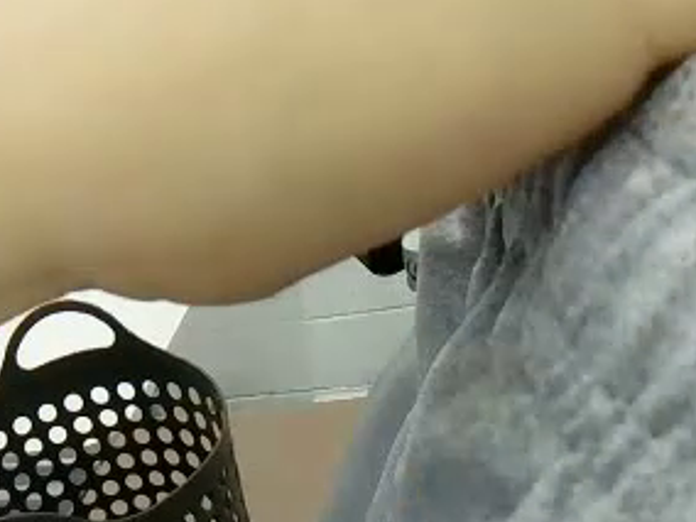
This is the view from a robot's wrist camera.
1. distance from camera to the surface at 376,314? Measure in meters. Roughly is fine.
1.98m.
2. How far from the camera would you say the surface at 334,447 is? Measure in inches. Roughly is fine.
32in.
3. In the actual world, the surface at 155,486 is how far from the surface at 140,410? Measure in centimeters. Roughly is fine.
7cm.
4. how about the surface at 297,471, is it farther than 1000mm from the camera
No.
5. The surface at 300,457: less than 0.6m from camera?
No.
